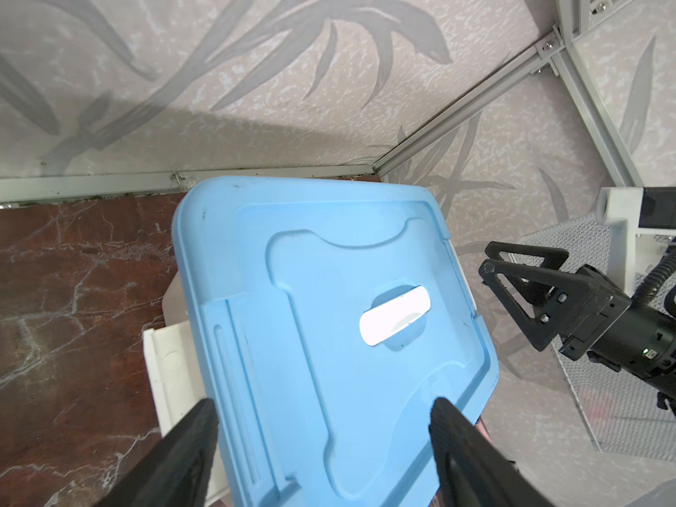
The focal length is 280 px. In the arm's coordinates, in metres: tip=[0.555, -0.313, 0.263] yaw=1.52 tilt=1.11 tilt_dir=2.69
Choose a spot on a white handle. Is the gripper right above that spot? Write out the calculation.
White handle: at (394, 320)
Where the gripper would land: (236, 418)
Error right in the image ≈ 0.132 m
Error up in the image ≈ 0.068 m
Image right, in the arm's axes = (cos(yaw), sin(yaw)) = (cos(1.52), sin(1.52)) = (0.051, 0.999)
Image up, in the arm's axes = (-sin(yaw), cos(yaw)) = (-0.999, 0.051)
Move = error right × image right + error up × image up = 0.132 × (0.051, 0.999) + 0.068 × (-0.999, 0.051) = (-0.061, 0.135) m
New position = tip + move = (0.555, -0.313) + (-0.061, 0.135) = (0.494, -0.178) m
Length of the move = √((-0.061)² + 0.135²) = 0.148 m
Lined up (within 0.02 m)? 0.148 ≥ 0.02, so no
